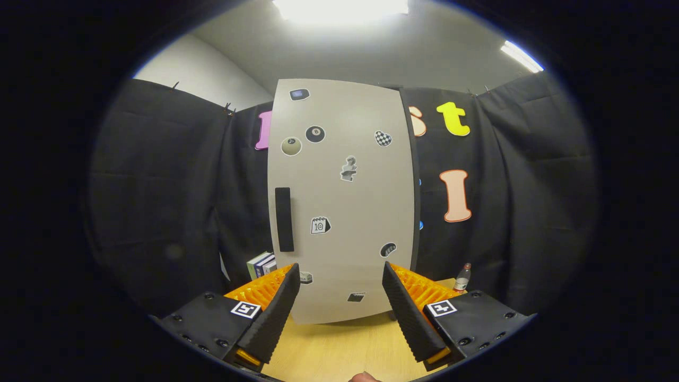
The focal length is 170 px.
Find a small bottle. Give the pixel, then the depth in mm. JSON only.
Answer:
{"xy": [462, 277], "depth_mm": 541}

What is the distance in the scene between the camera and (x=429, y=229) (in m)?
0.883

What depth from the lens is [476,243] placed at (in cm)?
78.0

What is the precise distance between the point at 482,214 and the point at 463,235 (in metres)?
0.186

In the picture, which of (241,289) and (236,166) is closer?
(241,289)

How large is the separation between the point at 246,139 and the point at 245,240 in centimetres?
78.1

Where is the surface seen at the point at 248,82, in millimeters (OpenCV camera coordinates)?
(-1656, -2291, 1989)

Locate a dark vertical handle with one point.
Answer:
(284,219)

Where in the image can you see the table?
(339, 345)

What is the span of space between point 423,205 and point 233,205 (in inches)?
45.73

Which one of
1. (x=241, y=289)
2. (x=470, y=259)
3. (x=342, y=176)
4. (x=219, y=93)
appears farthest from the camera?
(x=219, y=93)

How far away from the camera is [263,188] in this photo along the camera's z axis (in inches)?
37.72

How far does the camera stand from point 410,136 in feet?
1.343

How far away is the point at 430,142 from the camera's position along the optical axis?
880mm

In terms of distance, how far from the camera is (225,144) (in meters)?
1.011

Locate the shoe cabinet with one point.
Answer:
(342,201)

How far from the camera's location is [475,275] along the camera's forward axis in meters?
0.751

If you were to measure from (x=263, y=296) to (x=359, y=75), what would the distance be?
2.980 metres

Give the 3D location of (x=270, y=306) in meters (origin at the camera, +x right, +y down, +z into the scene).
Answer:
(-0.043, 0.072, 0.075)

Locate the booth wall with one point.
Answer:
[170, 211]

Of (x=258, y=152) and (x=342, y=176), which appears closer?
(x=342, y=176)

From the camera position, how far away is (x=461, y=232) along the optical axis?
825mm
